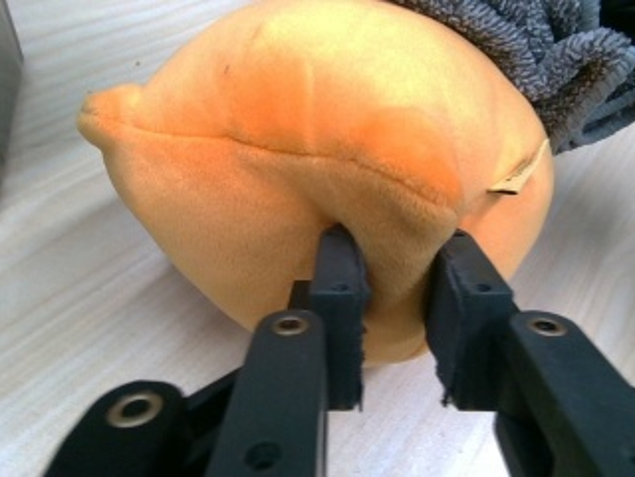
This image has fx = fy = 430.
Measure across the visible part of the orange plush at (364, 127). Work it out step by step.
Actual size ≈ 9.9 cm
Opposite edges: (191, 279), (465, 41)
Apparent size = √((465 − 191)² + (279 − 41)²) = 363 px
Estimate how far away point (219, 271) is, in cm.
10.6
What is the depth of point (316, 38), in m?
0.09
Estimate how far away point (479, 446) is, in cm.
15.2
